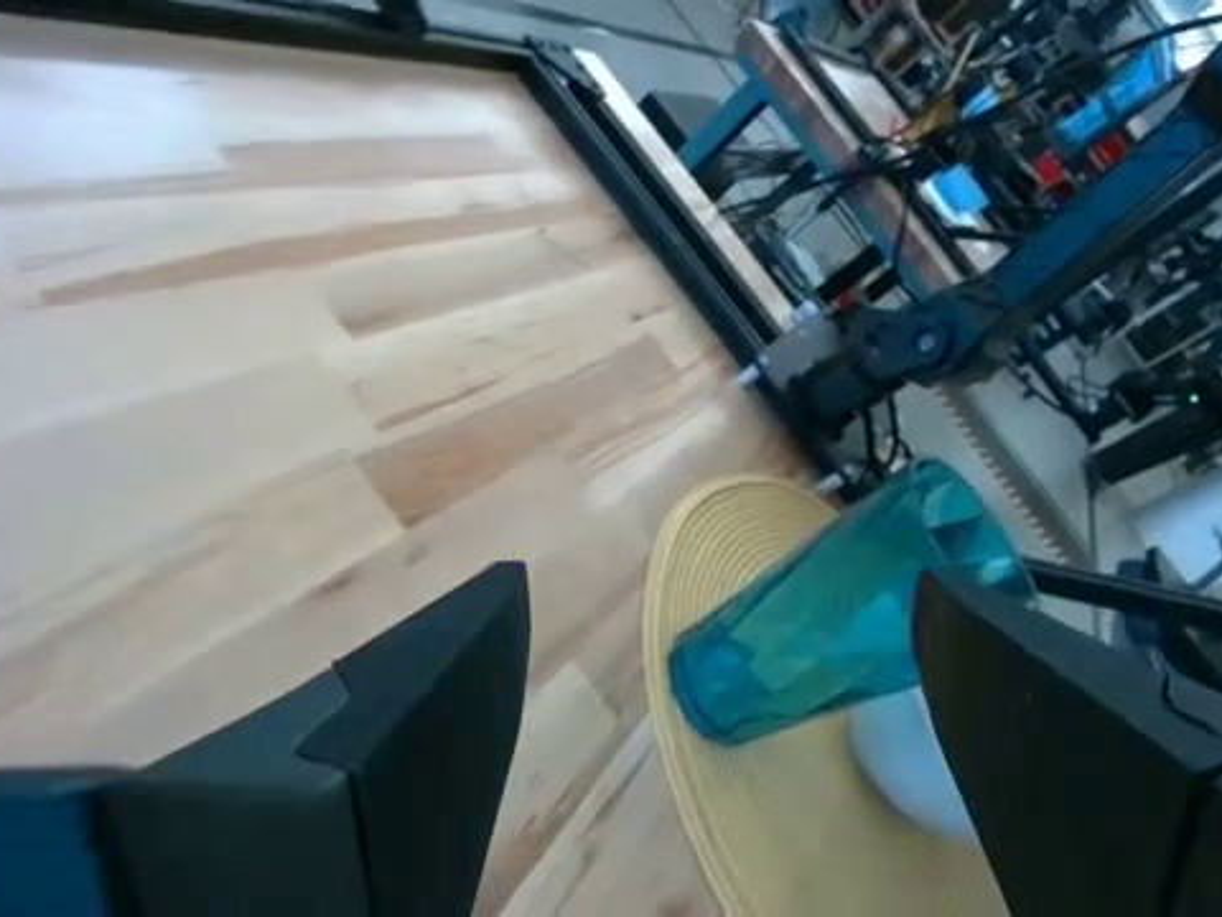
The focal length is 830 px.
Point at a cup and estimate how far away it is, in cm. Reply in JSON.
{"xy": [823, 625], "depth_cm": 35.7}
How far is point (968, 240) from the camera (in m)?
1.587
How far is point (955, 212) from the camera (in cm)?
174.5
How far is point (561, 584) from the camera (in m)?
0.404
